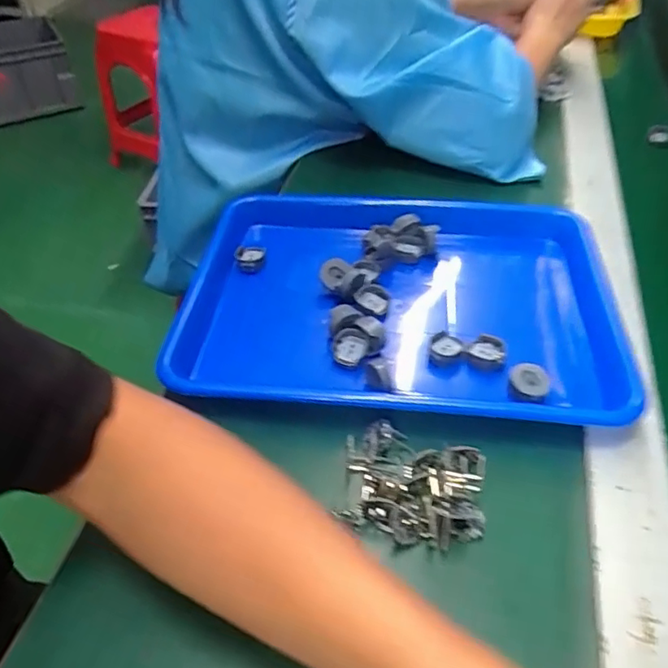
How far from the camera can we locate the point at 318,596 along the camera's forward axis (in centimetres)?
23.1

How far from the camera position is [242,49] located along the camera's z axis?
645 mm

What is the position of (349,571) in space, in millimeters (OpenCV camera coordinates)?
(6, 95, 233)

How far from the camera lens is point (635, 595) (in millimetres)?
319

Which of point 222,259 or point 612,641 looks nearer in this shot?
point 612,641

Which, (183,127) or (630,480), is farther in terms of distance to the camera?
(183,127)

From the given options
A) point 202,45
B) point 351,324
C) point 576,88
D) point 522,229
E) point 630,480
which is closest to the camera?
point 630,480

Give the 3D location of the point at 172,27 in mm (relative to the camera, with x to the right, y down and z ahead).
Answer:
(-185, -352, 670)

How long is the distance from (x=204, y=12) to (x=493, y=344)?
1.621ft

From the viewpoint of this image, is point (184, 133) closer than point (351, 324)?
No

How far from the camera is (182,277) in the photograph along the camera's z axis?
2.885 ft

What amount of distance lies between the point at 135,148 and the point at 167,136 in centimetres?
149.3

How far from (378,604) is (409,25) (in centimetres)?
56.5

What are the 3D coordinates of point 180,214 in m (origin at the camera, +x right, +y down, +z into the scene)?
(-0.212, -0.166, 0.809)

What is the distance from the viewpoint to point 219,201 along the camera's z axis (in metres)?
0.733

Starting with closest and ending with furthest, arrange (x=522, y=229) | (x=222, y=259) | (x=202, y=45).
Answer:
(x=522, y=229) → (x=222, y=259) → (x=202, y=45)

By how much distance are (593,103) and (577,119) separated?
3.0cm

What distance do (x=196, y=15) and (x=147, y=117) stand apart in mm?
1699

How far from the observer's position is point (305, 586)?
0.770ft

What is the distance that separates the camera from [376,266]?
0.515m

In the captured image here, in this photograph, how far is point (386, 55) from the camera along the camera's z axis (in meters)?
0.570

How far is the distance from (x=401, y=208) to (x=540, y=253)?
13.8 centimetres

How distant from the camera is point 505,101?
2.012 feet
